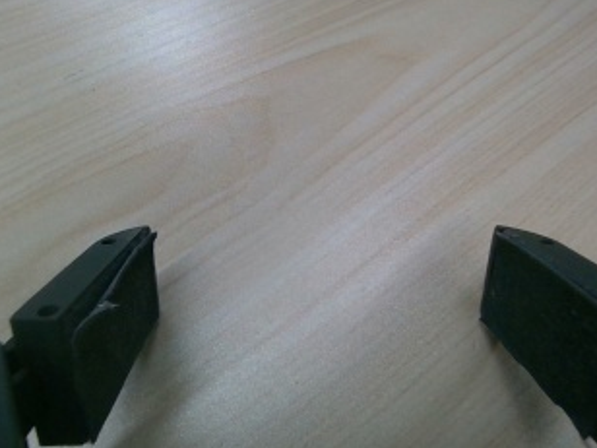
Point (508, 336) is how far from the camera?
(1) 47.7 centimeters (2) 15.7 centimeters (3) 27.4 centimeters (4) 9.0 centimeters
4
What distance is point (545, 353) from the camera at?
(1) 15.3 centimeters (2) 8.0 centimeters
2
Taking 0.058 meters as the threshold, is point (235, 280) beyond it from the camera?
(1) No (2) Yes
2
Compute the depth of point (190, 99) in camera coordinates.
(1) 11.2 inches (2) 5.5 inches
2
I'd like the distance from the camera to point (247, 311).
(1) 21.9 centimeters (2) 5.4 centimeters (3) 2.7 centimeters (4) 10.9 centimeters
4
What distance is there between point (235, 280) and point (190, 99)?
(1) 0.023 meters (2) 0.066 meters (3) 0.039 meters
2
